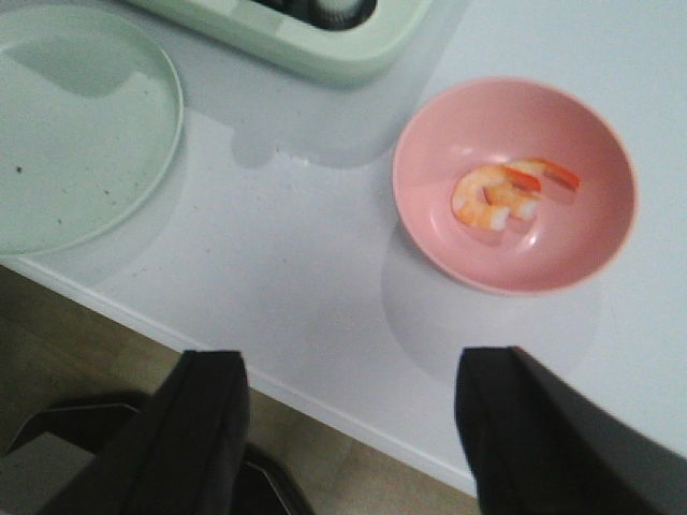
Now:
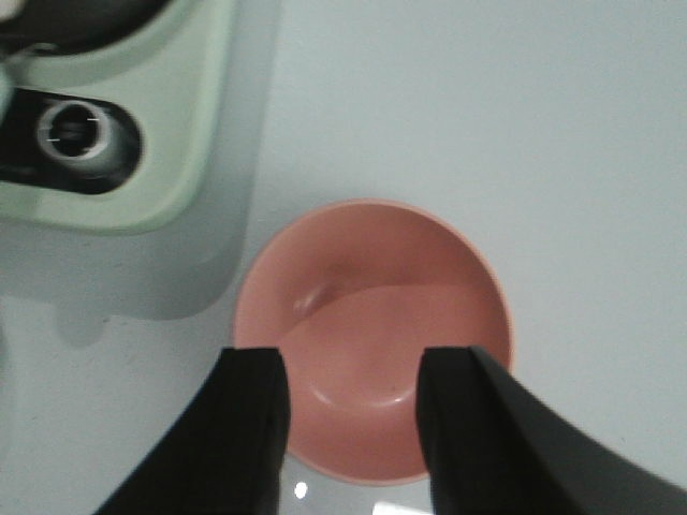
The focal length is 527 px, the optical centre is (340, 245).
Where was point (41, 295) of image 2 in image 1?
[231, 117]
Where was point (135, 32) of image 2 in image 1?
out of view
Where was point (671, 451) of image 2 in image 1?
out of view
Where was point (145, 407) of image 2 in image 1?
[292, 227]
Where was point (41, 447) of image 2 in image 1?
[199, 231]
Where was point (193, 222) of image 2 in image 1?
[369, 99]
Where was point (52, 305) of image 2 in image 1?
[237, 127]
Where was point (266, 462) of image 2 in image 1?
on the gripper
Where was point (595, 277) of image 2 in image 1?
out of view
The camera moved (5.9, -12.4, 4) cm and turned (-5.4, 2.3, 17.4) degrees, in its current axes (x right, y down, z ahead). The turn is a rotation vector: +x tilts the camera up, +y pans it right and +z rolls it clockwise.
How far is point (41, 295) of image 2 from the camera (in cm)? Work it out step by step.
Match in image 1: (231, 117)
Lens distortion: small
Corrected for the turn = (231, 117) rotated by (5.4, -2.3, -17.4) degrees = (164, 106)
Disparity in y = 106 - 295 = -189 px
Pixels from centre = 106 - 245 = -139 px
Depth = (focal length × move down - pixels from centre × move ahead) / disparity = (527 × (-12.4) - (-139) × 4) / (-189) = (-6534.8 - (-556)) / (-189) = -5978.8 / (-189) = 31.6 cm
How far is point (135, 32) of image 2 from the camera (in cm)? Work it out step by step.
Match in image 1: out of view, so can't triangulate
Depth ≈ 28.3 cm
